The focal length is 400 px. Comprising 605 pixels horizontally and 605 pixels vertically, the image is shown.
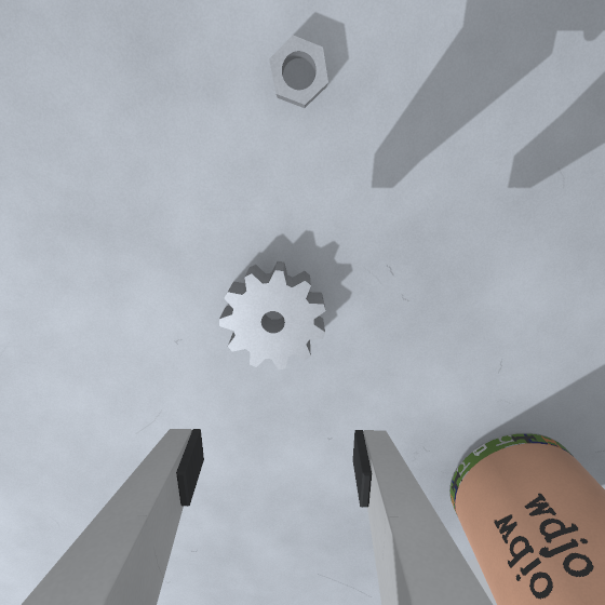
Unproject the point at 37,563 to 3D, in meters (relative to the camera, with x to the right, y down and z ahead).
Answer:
(-0.155, 0.153, 0.233)

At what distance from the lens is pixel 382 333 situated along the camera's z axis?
18.6 cm

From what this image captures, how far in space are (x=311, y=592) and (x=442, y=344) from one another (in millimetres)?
177

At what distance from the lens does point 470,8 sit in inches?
5.67

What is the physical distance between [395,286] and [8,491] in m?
0.23

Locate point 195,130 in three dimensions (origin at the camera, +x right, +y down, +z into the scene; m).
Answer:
(-0.042, -0.068, 0.157)

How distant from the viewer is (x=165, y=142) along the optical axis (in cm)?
15.8

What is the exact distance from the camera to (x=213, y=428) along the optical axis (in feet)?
0.67

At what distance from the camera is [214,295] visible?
0.589ft

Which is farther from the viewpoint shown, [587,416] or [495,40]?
[587,416]

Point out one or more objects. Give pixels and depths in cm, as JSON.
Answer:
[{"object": "nut", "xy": [293, 53], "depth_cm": 14.1}, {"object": "gear", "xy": [269, 330], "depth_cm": 17.1}, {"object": "can", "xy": [533, 521], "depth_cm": 15.8}]

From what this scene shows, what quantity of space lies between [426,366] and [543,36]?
0.460 ft

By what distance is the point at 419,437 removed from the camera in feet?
0.68

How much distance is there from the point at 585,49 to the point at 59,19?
19.3 cm

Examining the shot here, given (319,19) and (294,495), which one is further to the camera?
(294,495)

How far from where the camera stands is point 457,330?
0.610 feet

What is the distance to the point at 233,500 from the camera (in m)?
0.22

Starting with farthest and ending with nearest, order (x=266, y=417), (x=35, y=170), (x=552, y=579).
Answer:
(x=266, y=417)
(x=35, y=170)
(x=552, y=579)
